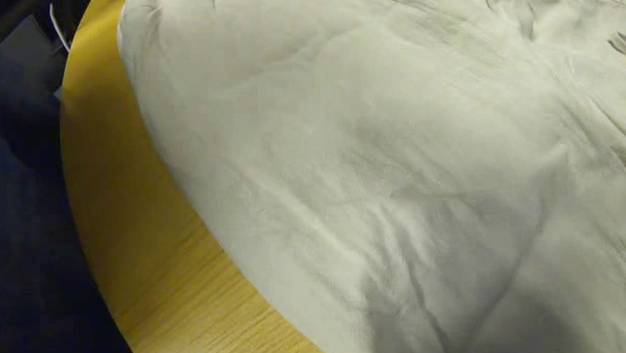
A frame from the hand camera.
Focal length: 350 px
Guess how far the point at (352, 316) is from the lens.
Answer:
Around 126 millimetres
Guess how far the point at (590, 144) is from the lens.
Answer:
Around 127 millimetres
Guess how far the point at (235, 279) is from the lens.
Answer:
Around 148 millimetres
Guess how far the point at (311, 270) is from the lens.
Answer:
Around 136 millimetres
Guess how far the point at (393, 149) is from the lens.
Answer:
Around 147 millimetres
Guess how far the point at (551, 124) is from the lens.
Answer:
Around 136 millimetres
